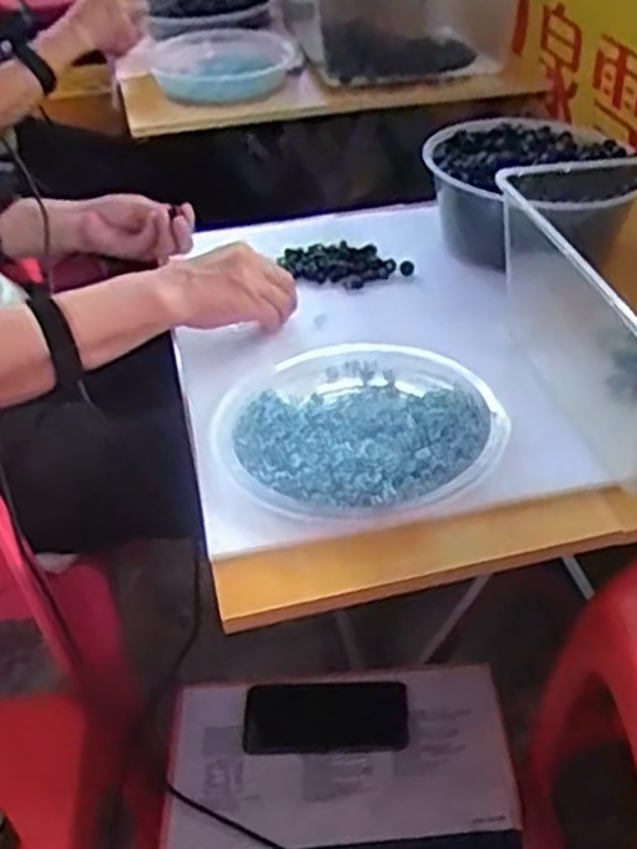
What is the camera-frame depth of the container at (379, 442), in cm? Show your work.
Edges: (212, 431), (510, 431)
Physical span across the view ≈ 24.5 cm
Span in pixels = 510 − 212 = 298 px
Focal length ≈ 890 px
Depth = focal length × physical span / span in pixels = 890 × 24.5 / 298 = 73.2 cm
